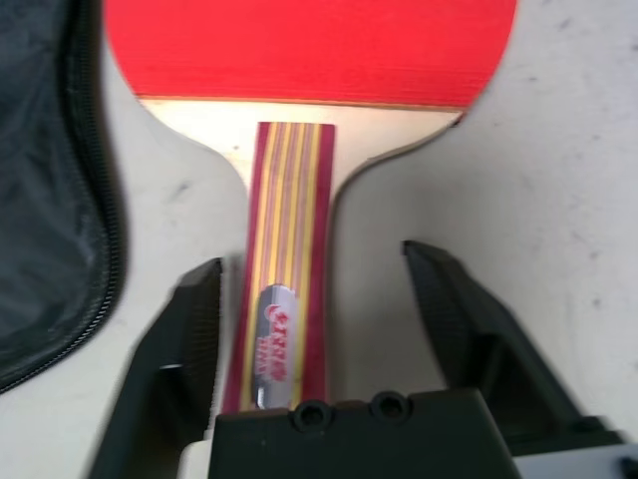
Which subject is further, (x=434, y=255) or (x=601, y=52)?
(x=601, y=52)

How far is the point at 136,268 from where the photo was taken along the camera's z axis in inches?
5.85

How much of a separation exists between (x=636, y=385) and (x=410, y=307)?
3.30 inches

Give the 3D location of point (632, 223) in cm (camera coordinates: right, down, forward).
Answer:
(12.1, -0.6, 14.7)

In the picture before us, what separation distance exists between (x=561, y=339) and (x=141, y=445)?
140mm

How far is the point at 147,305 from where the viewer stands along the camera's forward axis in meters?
0.147

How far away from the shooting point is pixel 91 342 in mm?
144

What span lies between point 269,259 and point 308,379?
4.3 cm

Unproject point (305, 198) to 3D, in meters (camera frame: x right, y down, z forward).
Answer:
(-0.003, -0.015, 0.143)

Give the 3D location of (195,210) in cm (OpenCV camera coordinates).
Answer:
(-4.6, -1.1, 15.3)

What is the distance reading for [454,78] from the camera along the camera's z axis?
15.1 centimetres

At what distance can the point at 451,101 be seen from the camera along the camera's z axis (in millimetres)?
150

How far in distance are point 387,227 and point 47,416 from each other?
143 mm

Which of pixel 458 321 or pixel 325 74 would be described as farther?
pixel 325 74

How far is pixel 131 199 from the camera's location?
15.4cm

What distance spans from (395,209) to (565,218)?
6.5 cm

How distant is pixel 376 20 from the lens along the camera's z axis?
0.509ft

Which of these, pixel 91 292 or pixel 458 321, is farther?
pixel 91 292

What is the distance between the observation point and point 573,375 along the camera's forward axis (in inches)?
5.47

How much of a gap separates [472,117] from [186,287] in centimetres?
12.7

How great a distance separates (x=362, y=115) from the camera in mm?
150
